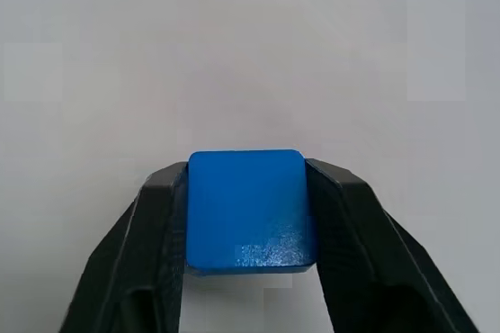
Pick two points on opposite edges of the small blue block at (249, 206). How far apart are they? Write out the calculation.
True size ≈ 3.0 cm
Endpoints: (249, 151), (251, 273)
Size in pixels = √((251 − 249)² + (273 − 151)²) = 122 px
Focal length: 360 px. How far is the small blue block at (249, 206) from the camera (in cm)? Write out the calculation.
Depth = focal length × true size ÷ size in pixels = 360 × 3.0 ÷ 122 = 8.9 cm
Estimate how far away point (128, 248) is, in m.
0.061
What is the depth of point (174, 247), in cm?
7.1
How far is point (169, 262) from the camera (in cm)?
6.6
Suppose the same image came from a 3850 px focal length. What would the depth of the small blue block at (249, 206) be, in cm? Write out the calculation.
Depth = focal length × true size ÷ size in pixels = 3850 × 3.0 ÷ 122 = 94.7 cm
